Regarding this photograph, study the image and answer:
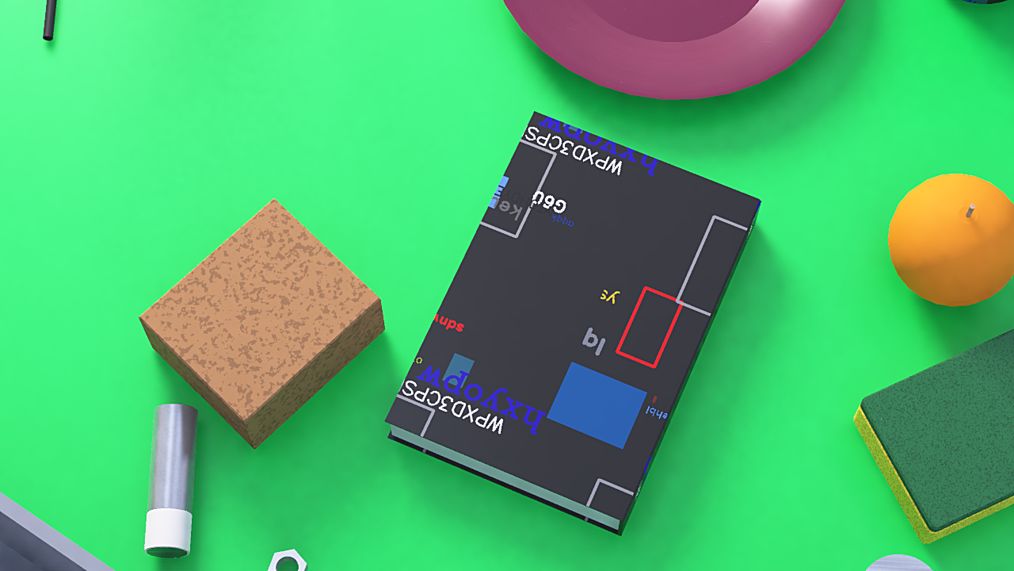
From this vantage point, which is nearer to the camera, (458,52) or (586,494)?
(586,494)

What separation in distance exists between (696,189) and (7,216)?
1.135 feet

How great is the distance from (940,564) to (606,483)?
0.163m

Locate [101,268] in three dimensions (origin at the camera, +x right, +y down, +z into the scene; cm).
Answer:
(-20.2, -0.8, 103.7)

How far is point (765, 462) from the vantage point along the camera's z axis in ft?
3.275

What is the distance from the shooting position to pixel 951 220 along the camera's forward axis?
38.66 inches

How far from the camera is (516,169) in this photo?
102.8 centimetres

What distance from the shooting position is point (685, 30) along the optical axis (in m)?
1.082

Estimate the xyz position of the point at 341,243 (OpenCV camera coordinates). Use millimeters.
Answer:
(-83, -21, 1042)

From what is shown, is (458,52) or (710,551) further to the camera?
(458,52)

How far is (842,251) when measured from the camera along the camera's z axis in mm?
1040

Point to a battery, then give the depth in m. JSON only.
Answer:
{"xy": [171, 480], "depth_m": 0.973}

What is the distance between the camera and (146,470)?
3.271ft

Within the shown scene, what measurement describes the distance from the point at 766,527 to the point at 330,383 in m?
0.221

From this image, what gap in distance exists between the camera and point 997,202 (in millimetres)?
989

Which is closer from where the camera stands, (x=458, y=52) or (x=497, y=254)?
(x=497, y=254)

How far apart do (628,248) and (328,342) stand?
0.154 meters

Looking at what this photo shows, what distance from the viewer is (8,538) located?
0.948 m
